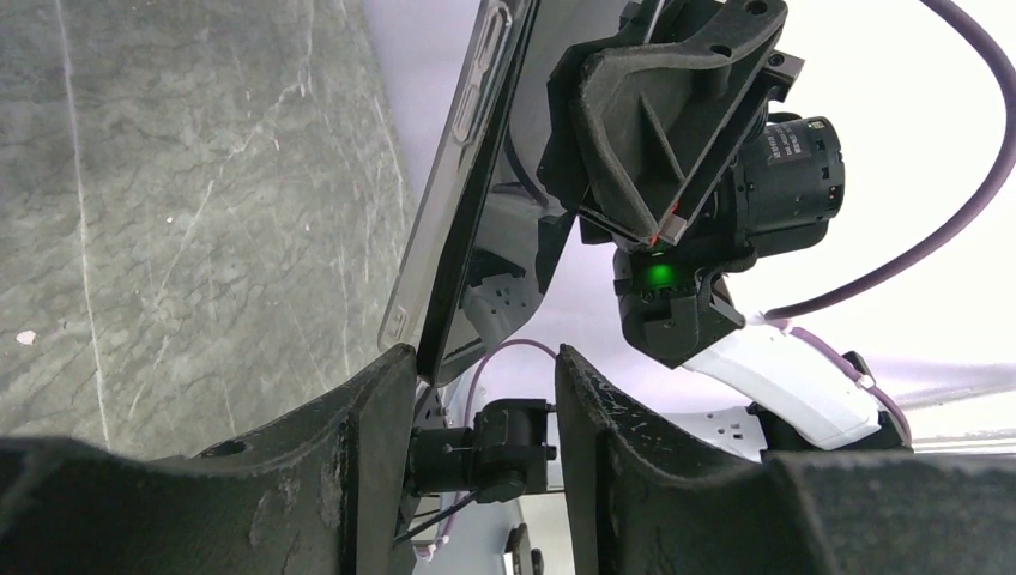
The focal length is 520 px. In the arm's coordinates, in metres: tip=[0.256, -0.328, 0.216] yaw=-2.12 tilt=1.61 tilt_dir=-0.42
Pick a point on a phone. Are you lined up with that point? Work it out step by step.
Phone: pixel (449, 168)
Spot straight below the gripper: left of the picture
Gap right in the picture ≈ -0.053 m, ignoring height (the point only appears right of the landing spot because of the viewpoint)
Gap up in the picture ≈ 0.011 m
Picture right, in the arm's axes = (cos(yaw), sin(yaw)) = (cos(-2.12), sin(-2.12)) = (-0.522, -0.853)
Picture up, in the arm's axes = (-sin(yaw), cos(yaw)) = (0.853, -0.522)
Move = gap right × picture right + gap up × picture up = -0.053 × (-0.522, -0.853) + 0.011 × (0.853, -0.522) = (0.037, 0.039) m
Goal = tip + move = (0.256, -0.328) + (0.037, 0.039) = (0.293, -0.289) m
Length of the move = √(0.037² + 0.039²) = 0.054 m
Lined up (within 0.02 m)? 0.054 ≥ 0.02, so no
